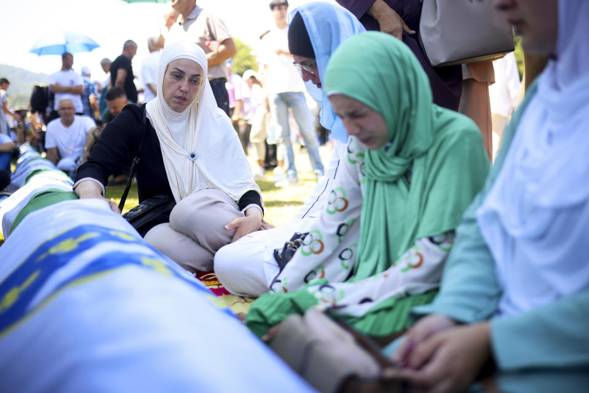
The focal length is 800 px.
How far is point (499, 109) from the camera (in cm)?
532.2
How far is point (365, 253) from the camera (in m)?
2.716
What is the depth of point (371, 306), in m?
2.545
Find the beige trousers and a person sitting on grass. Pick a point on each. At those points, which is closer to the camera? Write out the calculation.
Beige trousers: pixel (196, 229), depth: about 367.6 cm
Person sitting on grass: pixel (381, 194), depth: about 266.9 cm
Comparison: 266.9 < 367.6
Answer: person sitting on grass
